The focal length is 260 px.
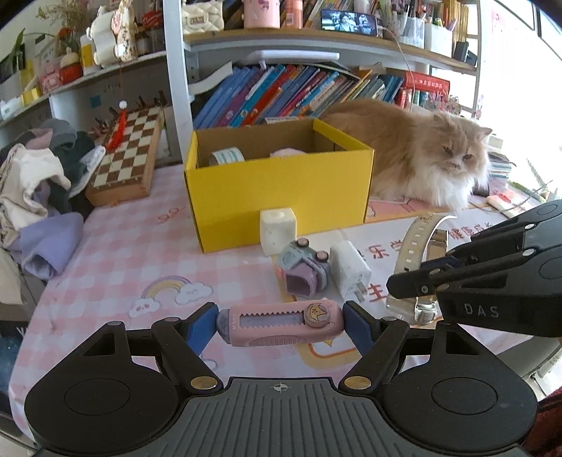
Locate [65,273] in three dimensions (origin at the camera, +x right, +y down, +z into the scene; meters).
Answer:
(-0.337, 0.048, 0.304)

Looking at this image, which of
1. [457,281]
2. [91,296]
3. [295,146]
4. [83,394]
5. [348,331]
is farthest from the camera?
[295,146]

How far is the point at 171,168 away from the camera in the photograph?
1.940 ft

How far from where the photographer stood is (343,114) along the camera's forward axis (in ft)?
1.531

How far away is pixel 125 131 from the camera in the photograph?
20.34 inches

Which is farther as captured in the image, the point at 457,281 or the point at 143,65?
the point at 143,65

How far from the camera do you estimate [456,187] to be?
1.317 feet

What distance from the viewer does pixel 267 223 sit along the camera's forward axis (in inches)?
11.92

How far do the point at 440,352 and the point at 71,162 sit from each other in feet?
2.200

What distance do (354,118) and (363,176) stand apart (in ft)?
0.666

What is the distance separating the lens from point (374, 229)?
37.6cm

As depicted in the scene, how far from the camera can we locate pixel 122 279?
30.0 cm

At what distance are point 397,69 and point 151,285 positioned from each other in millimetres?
936

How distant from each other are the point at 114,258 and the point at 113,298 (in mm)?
84

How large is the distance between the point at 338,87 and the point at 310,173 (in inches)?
20.31

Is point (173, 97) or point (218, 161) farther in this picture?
point (173, 97)

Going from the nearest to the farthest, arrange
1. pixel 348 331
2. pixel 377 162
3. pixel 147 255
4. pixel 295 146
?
pixel 348 331 → pixel 147 255 → pixel 377 162 → pixel 295 146

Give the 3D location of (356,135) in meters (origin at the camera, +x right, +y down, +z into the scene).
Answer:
(0.139, -0.201, 0.449)

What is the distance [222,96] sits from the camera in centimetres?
61.3

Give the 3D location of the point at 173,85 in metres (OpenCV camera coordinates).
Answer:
(-0.252, -0.364, 0.491)

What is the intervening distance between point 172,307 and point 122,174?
34.8cm

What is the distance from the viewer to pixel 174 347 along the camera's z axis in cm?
7.5
